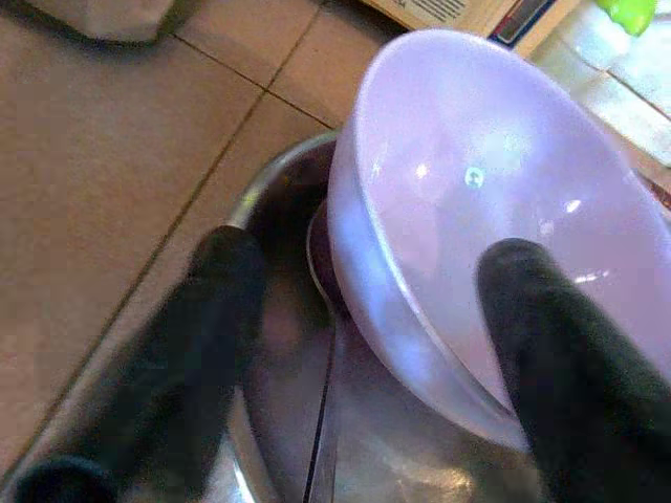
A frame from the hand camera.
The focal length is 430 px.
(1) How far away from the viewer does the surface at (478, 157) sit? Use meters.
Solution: 0.179 meters
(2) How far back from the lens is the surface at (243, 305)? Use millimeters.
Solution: 82 millimeters
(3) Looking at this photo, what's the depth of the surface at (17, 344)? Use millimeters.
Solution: 106 millimeters
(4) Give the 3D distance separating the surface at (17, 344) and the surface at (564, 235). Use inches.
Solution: 7.8 inches
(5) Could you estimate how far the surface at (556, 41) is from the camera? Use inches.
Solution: 12.2 inches
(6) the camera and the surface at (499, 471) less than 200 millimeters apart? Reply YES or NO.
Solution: YES
